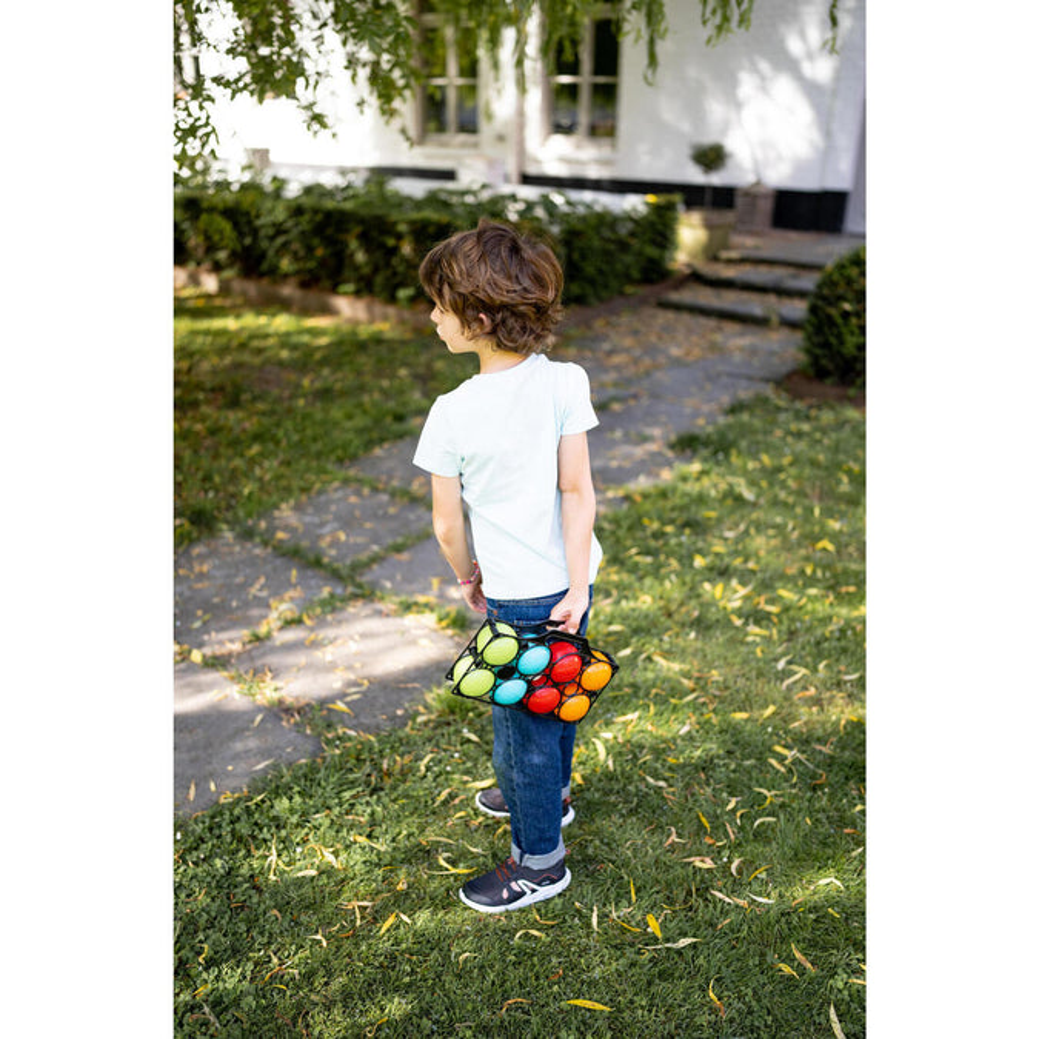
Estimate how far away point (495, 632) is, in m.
1.94
